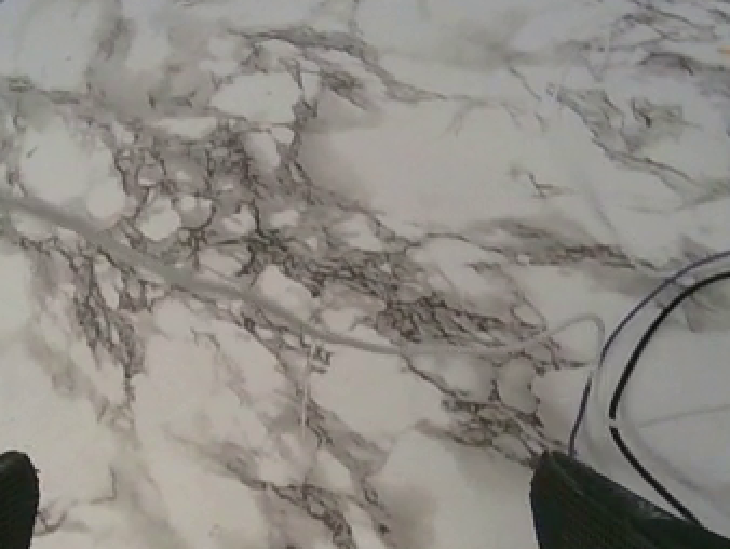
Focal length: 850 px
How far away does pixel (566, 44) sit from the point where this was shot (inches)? 18.0
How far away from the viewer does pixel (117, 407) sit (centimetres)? 37.0
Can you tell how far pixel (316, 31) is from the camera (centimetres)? 51.1
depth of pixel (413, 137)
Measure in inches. 17.3
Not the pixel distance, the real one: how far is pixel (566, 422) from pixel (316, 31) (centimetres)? 29.1
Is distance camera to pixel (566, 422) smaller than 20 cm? No
